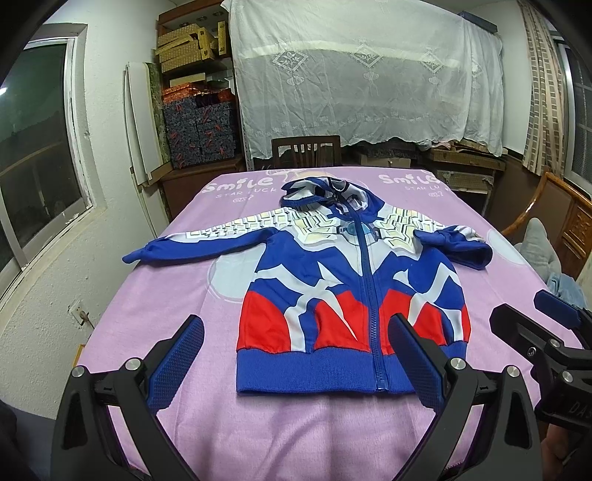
Point [229, 93] closer than the lilac cloth at pixel [296, 425]?

no

Nearer to camera: point [451, 327], or point [267, 446]?

point [267, 446]

Along the viewing direction, how far away is point [299, 164] in millimetres? No need to be exact.

approximately 1195 mm

